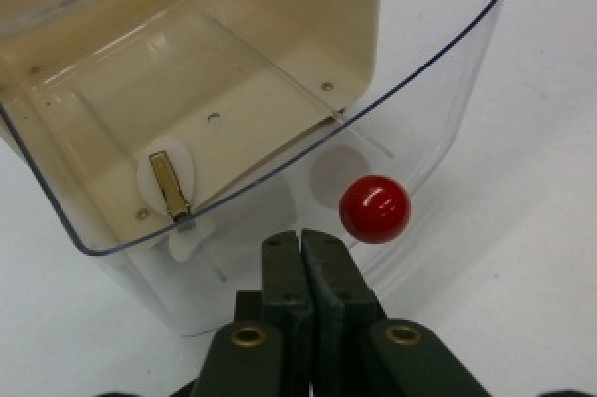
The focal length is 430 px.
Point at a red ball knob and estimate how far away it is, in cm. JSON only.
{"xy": [375, 209], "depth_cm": 9.1}
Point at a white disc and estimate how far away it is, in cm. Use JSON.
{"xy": [183, 165], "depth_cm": 17.7}
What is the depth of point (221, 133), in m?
0.183
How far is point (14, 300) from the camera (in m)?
0.175
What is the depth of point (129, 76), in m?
0.209
